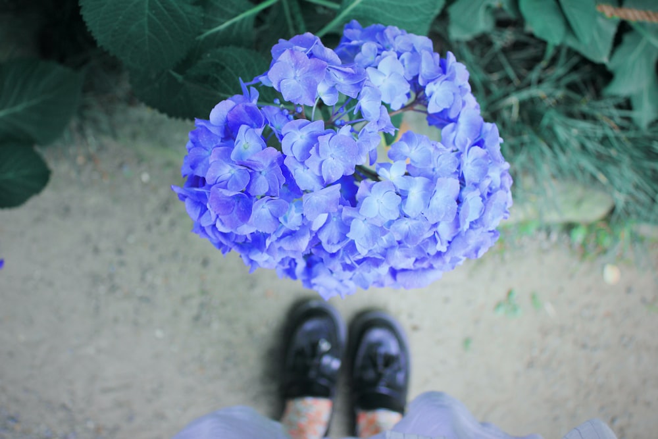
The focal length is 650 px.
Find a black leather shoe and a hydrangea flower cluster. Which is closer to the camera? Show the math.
Black leather shoe: at (313, 350), depth ~ 86.4 cm
Hydrangea flower cluster: at (336, 171), depth ~ 38.1 cm
Comparison: 38.1 < 86.4
Answer: hydrangea flower cluster
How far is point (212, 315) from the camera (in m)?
0.872
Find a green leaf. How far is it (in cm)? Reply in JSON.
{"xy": [199, 82], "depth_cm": 47.3}
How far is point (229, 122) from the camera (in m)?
0.391
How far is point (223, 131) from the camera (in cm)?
39.9
